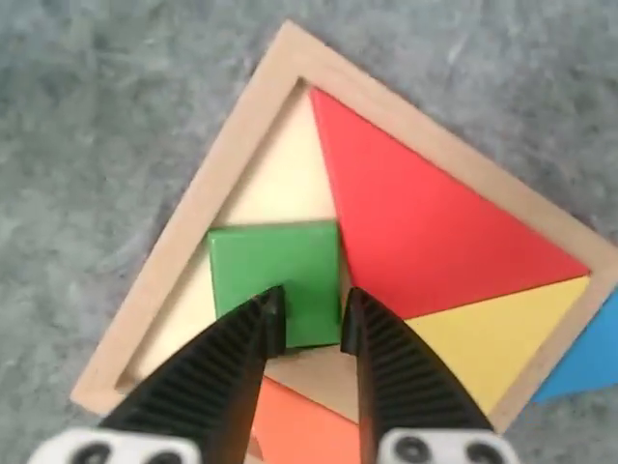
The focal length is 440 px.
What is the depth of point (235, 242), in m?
0.12
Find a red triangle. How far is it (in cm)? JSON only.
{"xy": [415, 214], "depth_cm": 12.2}
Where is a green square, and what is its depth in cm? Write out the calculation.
Pixel: (275, 266)
Endpoints: (213, 290), (339, 282)
Apparent span = √((339 − 213)² + (290 − 282)²) = 126 px
True span ≈ 3.6 cm
Distance from the camera = focal length × true span / apparent span = 440 × 3.6 / 126 = 12.6 cm
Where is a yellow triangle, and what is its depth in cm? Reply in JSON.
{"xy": [483, 333], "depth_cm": 13.0}
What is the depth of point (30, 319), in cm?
13.2
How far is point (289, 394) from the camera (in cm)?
13.3
